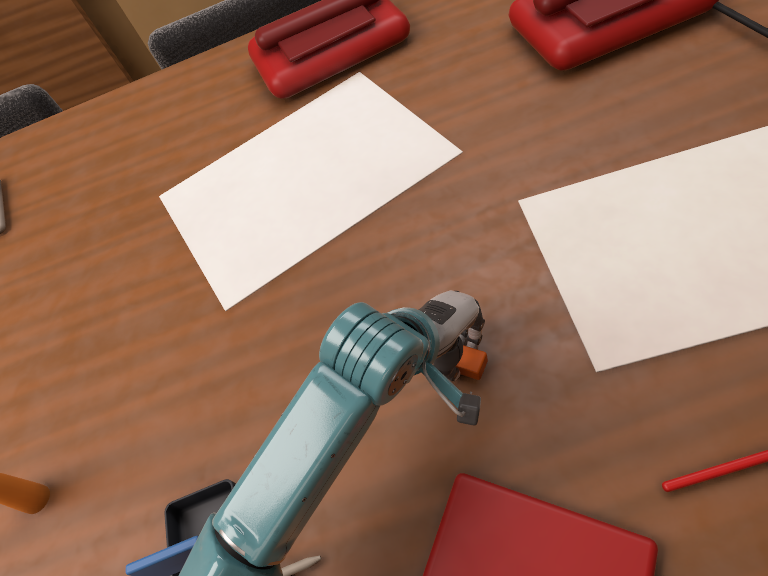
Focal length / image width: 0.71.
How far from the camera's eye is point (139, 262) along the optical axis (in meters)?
0.911

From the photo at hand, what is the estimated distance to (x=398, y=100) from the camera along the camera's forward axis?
0.985m

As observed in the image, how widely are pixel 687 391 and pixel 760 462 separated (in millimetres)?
91

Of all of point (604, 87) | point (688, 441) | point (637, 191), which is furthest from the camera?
point (604, 87)

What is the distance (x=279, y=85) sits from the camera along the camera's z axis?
3.370 ft

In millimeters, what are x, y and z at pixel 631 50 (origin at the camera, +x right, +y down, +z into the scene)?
(409, -392, 914)

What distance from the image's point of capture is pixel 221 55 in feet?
3.986

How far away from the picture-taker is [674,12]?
884 mm

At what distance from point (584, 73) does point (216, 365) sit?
0.740 metres

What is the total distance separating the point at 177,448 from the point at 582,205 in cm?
62.6

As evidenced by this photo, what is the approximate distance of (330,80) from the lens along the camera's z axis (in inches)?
42.00

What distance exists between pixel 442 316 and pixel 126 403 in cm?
47.9

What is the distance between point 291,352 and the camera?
2.439 ft

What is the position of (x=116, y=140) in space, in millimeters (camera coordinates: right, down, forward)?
(-545, -301, 1127)

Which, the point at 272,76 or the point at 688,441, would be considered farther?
the point at 272,76

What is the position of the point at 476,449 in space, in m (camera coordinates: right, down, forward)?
(0.103, 0.180, 0.615)

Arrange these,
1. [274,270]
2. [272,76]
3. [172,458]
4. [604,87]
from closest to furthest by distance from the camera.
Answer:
[172,458], [274,270], [604,87], [272,76]

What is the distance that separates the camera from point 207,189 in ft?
3.177

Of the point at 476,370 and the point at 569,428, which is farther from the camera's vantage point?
the point at 476,370

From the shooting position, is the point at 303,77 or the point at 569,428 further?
the point at 303,77

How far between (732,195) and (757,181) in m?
0.039

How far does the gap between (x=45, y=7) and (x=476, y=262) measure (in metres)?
2.103

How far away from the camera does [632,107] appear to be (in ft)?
2.766
